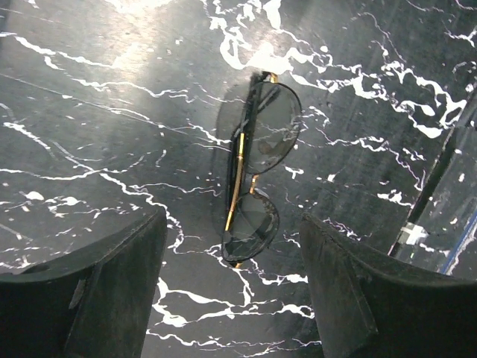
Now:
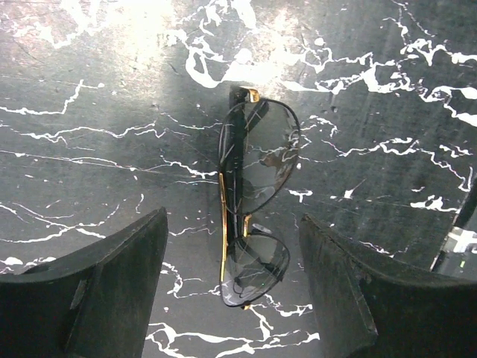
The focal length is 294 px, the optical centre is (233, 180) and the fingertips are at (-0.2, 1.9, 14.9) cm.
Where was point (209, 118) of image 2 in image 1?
[232, 94]
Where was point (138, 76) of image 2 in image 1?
[182, 48]
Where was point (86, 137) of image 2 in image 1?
[128, 91]
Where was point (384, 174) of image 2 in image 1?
[360, 165]
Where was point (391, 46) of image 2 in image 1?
[375, 63]
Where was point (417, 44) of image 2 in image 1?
[393, 65]
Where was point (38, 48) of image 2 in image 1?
[105, 10]
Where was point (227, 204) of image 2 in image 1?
[234, 170]
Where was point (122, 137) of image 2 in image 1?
[158, 97]
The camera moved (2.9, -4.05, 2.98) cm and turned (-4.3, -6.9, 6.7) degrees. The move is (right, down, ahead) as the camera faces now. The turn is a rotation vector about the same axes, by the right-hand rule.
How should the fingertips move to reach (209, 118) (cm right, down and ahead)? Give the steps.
Match in image 1: (232, 94)
Lens distortion: small
With the camera's turn undone = (232, 94) rotated by (4.3, 6.9, -6.7) degrees = (256, 68)
Shift in y = 68 - 118 = -50 px
Pixels from centre = 68 - 180 = -112 px
Depth = (focal length × move down - pixels from centre × move ahead) / shift = (294 × (-4.05) - (-112) × 2.98) / (-50) = (-1190.7 - (-333.76)) / (-50) = -856.94 / (-50) = 17.1 cm
Right of the camera = (x - centre x) × depth / focal length = (209 - 233) × 17.1 / 294 = -1.4 cm
Down from the camera = (y - centre y) × depth / focal length = (118 - 180) × 17.1 / 294 = -3.6 cm
Offset = (right, down, depth) - fingertips = (-1.4, -3.6, 17.1) - (-0.2, 1.9, 14.9) = (-1.2, -5.5, 2.2) cm
If I closed now, would that point be between the fingertips? no
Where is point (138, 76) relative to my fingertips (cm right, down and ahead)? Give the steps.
Match in image 1: (182, 48)
Lens distortion: small
With the camera's turn undone = (182, 48) rotated by (4.3, 6.9, -6.7) degrees = (200, 28)
Shift in x = 200 - 138 = 62 px
Pixels from centre = 200 - 233 = -33 px
Depth = (focal length × move right - pixels from centre × move ahead) / shift = (294 × 2.9 - (-33) × 2.98) / 62 = (852.6 - (-98.34)) / 62 = 950.94 / 62 = 15.3 cm
Right of the camera = (x - centre x) × depth / focal length = (138 - 233) × 15.3 / 294 = -4.9 cm
Down from the camera = (y - centre y) × depth / focal length = (76 - 180) × 15.3 / 294 = -5.4 cm
Offset = (right, down, depth) - fingertips = (-4.9, -5.4, 15.3) - (-0.2, 1.9, 14.9) = (-4.7, -7.3, 0.4) cm
If I closed now, would that point be between the fingertips? no
